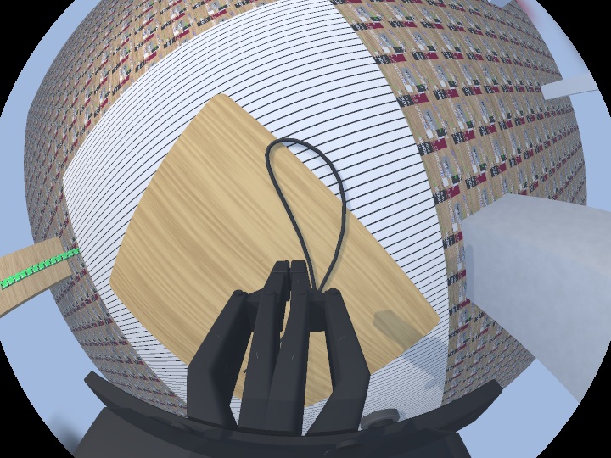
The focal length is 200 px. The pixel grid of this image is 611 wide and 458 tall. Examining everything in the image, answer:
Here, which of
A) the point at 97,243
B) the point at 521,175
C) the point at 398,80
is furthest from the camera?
the point at 521,175

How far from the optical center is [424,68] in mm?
778

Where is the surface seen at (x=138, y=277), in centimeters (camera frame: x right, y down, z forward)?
(-24.6, 7.2, 22.2)

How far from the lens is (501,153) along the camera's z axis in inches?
33.89

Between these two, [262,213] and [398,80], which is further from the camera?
[398,80]

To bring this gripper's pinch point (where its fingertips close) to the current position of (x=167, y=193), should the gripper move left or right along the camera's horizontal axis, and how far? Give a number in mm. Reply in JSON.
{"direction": "left", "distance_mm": 151}

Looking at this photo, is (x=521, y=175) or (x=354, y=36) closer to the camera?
(x=354, y=36)

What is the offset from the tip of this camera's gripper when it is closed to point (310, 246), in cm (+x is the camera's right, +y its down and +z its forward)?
(1.5, -1.4, 6.8)

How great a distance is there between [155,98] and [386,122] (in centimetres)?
28.3

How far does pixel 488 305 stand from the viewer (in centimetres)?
81.7

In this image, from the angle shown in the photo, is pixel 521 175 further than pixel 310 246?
Yes

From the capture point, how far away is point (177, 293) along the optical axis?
0.734 ft

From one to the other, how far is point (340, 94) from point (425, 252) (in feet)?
0.652

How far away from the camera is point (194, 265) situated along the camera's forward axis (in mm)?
214

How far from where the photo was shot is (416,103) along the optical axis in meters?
0.837

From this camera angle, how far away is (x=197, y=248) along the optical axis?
0.210 m

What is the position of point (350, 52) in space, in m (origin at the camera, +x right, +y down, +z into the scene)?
(0.051, -0.198, 0.161)

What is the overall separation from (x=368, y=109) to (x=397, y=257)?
0.534ft

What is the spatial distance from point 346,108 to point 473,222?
114.3 centimetres

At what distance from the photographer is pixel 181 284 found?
8.67 inches

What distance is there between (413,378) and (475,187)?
120.4cm

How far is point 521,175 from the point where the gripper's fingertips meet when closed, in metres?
1.894

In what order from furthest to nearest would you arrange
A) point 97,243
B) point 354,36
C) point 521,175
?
point 521,175 → point 97,243 → point 354,36

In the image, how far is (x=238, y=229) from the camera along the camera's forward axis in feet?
0.669

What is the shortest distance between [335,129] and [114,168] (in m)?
0.305

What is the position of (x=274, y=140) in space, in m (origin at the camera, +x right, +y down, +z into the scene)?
(-0.030, -0.086, 0.182)
